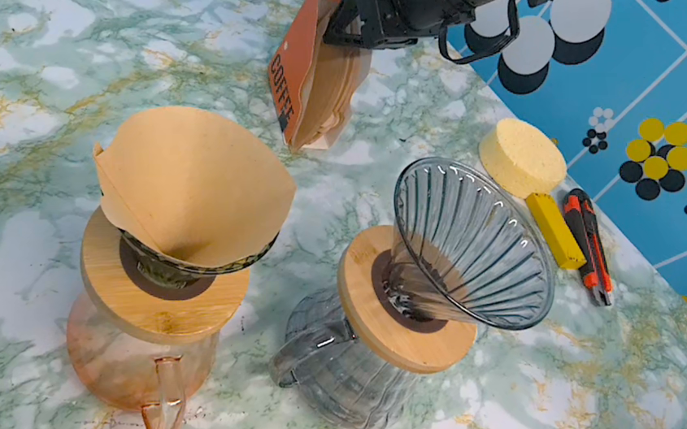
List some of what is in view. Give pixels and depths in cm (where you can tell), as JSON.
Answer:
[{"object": "amber dripper", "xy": [164, 294], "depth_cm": 29.5}, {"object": "grey glass dripper", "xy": [469, 243]}, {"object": "brown paper cone", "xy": [195, 178], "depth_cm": 30.6}]

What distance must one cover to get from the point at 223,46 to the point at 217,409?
395mm

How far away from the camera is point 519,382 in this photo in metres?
0.530

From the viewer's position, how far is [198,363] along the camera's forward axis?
0.367m

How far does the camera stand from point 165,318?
288 mm

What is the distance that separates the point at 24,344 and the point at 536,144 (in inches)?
24.32

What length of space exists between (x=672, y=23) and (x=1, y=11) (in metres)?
0.767

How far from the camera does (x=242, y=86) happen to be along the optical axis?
59.2cm

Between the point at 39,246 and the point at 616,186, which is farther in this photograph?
the point at 616,186

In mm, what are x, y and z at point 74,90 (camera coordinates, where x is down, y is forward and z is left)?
(-109, 477, 251)

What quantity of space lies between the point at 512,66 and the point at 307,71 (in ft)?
1.469

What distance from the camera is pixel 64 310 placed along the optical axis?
0.361 metres

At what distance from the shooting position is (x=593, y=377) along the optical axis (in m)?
0.579

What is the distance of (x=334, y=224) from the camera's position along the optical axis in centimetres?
53.7

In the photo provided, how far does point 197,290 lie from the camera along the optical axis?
1.009 feet

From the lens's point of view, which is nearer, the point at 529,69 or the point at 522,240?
the point at 522,240

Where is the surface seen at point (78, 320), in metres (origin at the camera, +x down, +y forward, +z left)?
(0.068, 0.352, 0.182)

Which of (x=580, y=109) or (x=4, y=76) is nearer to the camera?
(x=4, y=76)
